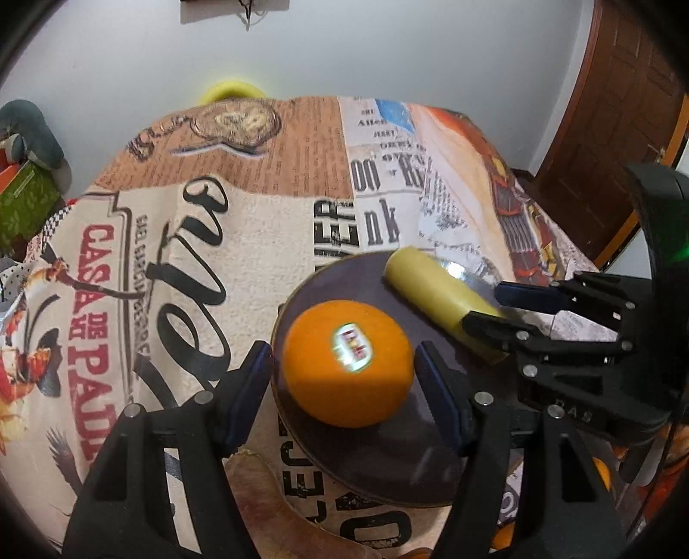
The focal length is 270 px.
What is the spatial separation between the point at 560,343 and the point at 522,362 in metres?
0.024

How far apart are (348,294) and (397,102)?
1.215ft

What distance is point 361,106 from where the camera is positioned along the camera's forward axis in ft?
1.215

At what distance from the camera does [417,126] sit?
0.343m

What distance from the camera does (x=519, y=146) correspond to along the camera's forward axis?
1.441m

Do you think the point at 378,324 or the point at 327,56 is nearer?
the point at 378,324

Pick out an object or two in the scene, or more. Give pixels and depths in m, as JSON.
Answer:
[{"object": "orange", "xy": [346, 363], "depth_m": 0.100}, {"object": "dark plate", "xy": [387, 468], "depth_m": 0.109}]

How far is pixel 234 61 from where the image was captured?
69.0cm

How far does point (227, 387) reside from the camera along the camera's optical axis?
0.259ft

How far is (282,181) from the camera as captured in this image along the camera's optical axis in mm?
263

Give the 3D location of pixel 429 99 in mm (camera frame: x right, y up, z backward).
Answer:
(418, 880, -1056)

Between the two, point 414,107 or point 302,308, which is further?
point 414,107

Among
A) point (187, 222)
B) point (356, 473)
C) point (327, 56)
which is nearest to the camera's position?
point (356, 473)

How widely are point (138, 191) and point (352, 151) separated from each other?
0.857 ft

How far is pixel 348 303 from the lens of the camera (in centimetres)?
12.3

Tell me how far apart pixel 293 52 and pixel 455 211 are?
0.981m

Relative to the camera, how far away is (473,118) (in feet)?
3.910

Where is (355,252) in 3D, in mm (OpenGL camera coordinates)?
(9, 21, -233)
